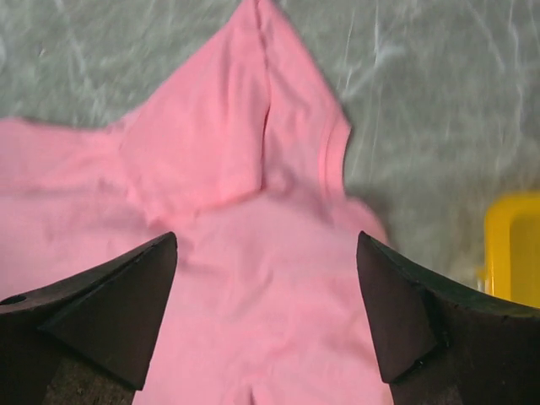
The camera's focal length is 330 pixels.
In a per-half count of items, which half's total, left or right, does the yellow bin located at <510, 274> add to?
Right.
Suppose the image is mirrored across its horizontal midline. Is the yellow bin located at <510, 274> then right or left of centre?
Right.
